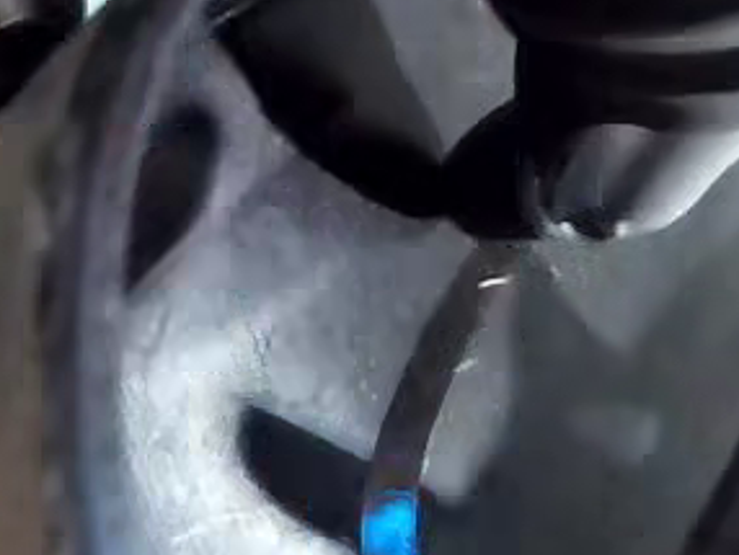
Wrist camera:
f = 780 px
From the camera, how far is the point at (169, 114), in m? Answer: 0.096 m.
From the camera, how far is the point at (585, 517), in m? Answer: 0.174 m.
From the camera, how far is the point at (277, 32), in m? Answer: 0.108 m.
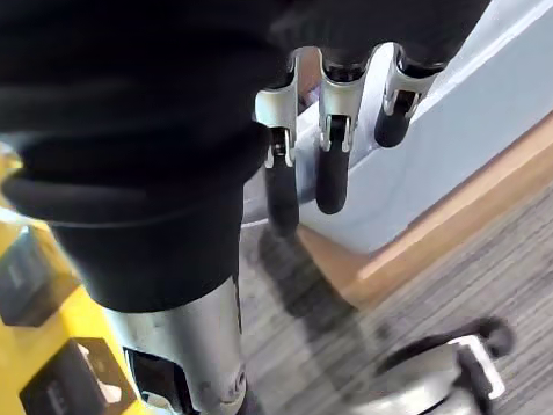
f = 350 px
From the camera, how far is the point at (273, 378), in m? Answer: 0.589 m.
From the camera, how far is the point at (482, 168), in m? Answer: 0.398 m.
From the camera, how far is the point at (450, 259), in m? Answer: 0.557 m.
